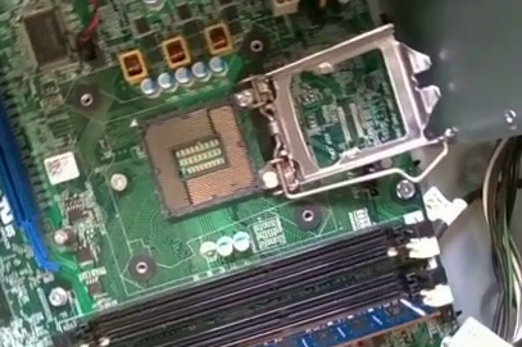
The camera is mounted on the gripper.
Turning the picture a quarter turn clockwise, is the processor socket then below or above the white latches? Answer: above
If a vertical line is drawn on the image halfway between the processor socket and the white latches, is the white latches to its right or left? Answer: right
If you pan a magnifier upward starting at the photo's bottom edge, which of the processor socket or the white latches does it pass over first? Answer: the white latches
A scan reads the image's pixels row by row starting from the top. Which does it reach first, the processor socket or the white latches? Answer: the processor socket
